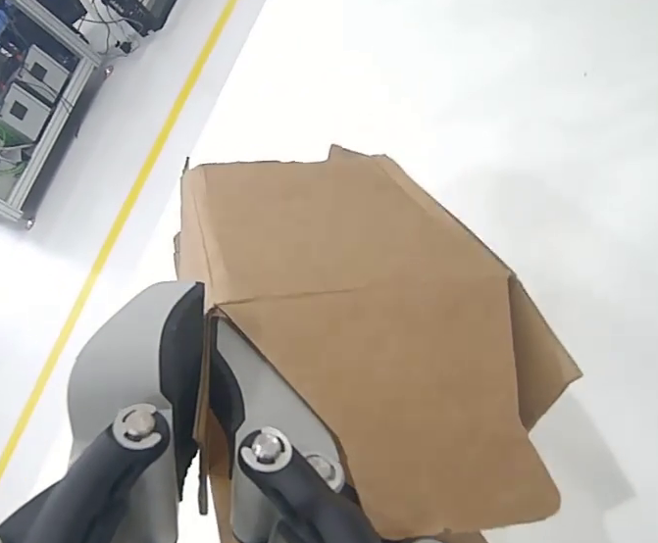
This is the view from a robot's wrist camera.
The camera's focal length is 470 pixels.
Input: Looking at this photo, is point <455, 82> or point <98, 34> farther from where the picture was taken?
A: point <98, 34>
B: point <455, 82>
Output: A
Input: What's the depth of point <58, 115> in this frame?
A: 2664 mm
B: 641 mm
C: 1307 mm
Output: A
Input: Distance of point <158, 89> from the lens?
A: 1198 mm
B: 2303 mm
C: 4426 mm
D: 8505 mm
Output: B
Input: How far is point <550, 271> from where the picture was taken?
A: 263 mm
B: 532 mm
C: 1075 mm
Output: A
